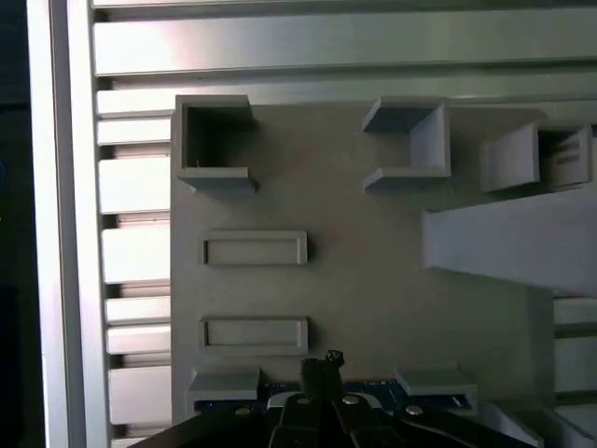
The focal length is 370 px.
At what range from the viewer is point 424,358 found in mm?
207

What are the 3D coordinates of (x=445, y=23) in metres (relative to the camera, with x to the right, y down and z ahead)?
(0.088, -0.121, 0.216)

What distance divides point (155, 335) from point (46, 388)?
68 mm

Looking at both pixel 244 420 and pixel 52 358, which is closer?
pixel 244 420

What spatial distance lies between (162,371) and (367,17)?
9.28 inches

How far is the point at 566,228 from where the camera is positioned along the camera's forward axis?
3.88 inches

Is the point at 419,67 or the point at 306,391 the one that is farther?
the point at 419,67

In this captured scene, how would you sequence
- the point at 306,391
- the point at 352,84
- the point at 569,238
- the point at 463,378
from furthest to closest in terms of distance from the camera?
the point at 352,84 → the point at 463,378 → the point at 306,391 → the point at 569,238

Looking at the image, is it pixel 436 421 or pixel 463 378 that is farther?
pixel 463 378

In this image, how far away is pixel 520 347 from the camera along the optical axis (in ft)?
0.687

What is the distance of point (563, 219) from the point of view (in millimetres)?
99

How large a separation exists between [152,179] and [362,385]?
164 millimetres

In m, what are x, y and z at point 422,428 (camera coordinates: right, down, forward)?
(0.034, 0.054, 0.098)

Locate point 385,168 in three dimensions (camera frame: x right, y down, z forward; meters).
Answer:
(0.040, -0.028, 0.169)

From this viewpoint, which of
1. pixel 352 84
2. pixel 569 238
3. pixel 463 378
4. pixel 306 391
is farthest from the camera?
pixel 352 84

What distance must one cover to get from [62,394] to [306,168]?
0.187 metres

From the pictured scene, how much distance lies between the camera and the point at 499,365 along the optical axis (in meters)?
0.209

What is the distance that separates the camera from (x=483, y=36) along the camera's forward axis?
0.712ft

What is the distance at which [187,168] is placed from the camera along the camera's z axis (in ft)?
0.545

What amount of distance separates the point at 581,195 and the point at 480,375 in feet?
0.494

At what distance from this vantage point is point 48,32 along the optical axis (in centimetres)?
20.9

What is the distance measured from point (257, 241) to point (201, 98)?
0.075 meters

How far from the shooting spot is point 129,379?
20.8 cm
